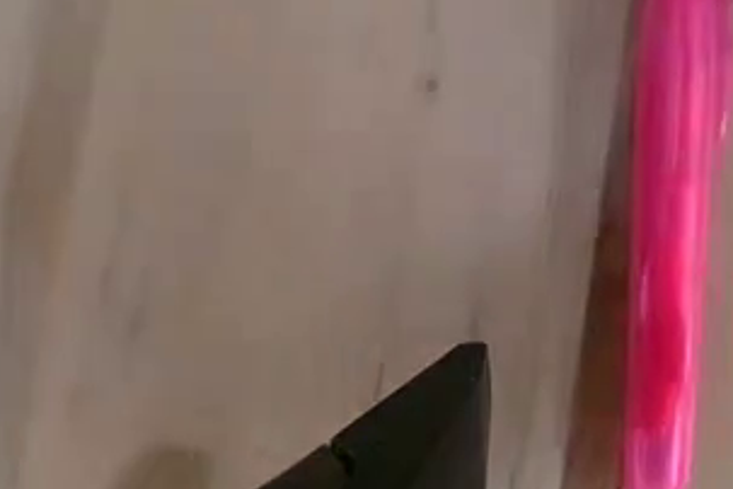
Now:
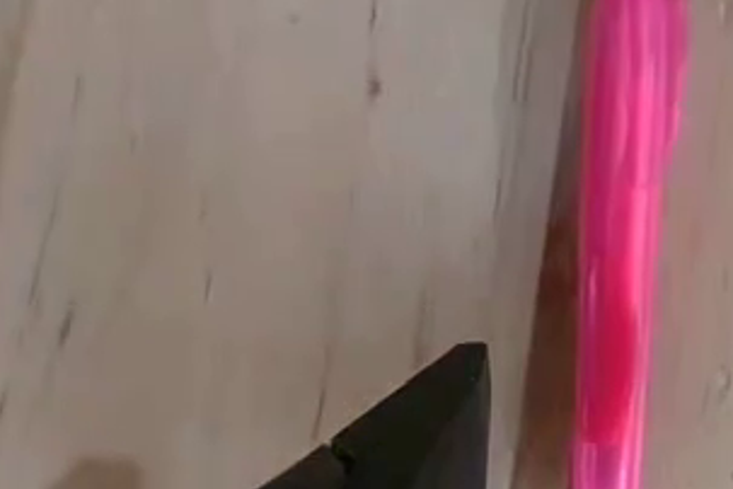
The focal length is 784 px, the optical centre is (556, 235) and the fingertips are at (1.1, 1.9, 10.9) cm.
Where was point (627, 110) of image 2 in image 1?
[679, 114]
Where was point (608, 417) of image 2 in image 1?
[659, 406]
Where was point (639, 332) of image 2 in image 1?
[689, 327]
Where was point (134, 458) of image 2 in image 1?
[201, 446]
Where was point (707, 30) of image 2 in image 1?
out of view
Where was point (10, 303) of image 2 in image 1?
[83, 300]
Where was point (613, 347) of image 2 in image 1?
[663, 341]
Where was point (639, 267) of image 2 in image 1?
[689, 266]
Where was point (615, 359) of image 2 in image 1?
[665, 352]
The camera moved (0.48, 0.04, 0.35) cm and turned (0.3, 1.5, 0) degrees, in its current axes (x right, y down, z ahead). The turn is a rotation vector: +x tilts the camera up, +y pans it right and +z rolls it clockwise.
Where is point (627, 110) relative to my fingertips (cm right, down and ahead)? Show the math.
In image 1: (679, 114)
Lens distortion: small
With the camera's turn undone = (679, 114) rotated by (-0.3, -1.5, 0) degrees = (658, 119)
Disparity in x = 658 − 627 = 31 px
Pixels from centre = 658 − 556 = 102 px
Depth = (focal length × move right − pixels from centre × move ahead) ÷ disparity = (784 × 0.48 − 102 × 0.35) ÷ 31 = (376.32 − 35.7) ÷ 31 = 340.62 ÷ 31 = 11.0 cm
Right of the camera = (x − centre x) × depth ÷ focal length = (627 − 556) × 11.0 ÷ 784 = 1.0 cm
Down from the camera = (y − centre y) × depth ÷ focal length = (110 − 235) × 11.0 ÷ 784 = -1.8 cm
Offset = (right, down, depth) − fingertips = (1.0, -1.8, 11.0) − (1.1, 1.9, 10.9) = (-0.1, -3.7, 0.1) cm
Between the fingers? no
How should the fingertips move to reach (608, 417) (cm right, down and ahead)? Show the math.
In image 1: (659, 406)
Lens distortion: small
With the camera's turn undone = (659, 406) rotated by (-0.3, -1.5, 0) degrees = (638, 410)
Disparity in x = 638 − 608 = 30 px
Pixels from centre = 638 − 556 = 82 px
Depth = (focal length × move right − pixels from centre × move ahead) ÷ disparity = (784 × 0.48 − 82 × 0.35) ÷ 30 = (376.32 − 28.7) ÷ 30 = 347.62 ÷ 30 = 11.6 cm
Right of the camera = (x − centre x) × depth ÷ focal length = (608 − 556) × 11.6 ÷ 784 = 0.8 cm
Down from the camera = (y − centre y) × depth ÷ focal length = (417 − 235) × 11.6 ÷ 784 = 2.7 cm
Offset = (right, down, depth) − fingertips = (0.8, 2.7, 11.6) − (1.1, 1.9, 10.9) = (-0.3, 0.8, 0.7) cm
Between the fingers? maybe
